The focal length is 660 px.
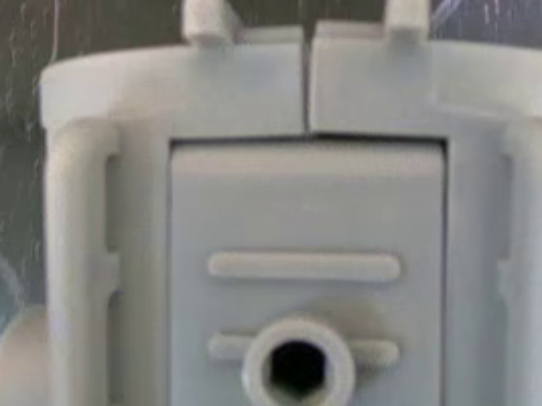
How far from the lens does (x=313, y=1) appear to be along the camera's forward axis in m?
0.110

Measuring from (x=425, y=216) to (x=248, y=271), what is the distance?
16 mm

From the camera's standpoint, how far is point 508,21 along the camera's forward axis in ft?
0.348

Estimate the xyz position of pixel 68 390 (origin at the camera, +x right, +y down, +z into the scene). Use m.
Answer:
(-0.018, 0.017, 0.059)

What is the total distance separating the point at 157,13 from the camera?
113 millimetres

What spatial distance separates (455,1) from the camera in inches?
4.21

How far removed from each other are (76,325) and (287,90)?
0.028 meters

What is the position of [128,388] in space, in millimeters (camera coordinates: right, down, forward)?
(-13, 17, 61)

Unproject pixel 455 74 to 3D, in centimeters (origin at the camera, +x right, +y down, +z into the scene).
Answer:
(1.7, -1.2, 5.8)

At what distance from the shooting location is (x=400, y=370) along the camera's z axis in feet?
0.193

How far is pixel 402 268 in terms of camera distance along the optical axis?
0.190ft

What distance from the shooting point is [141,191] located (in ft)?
0.200

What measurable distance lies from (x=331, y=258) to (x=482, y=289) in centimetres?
1.4

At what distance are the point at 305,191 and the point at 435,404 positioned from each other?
0.073 ft

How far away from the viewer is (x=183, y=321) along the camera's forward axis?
0.198ft

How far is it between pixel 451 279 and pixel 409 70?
19 millimetres

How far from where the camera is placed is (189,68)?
61 millimetres
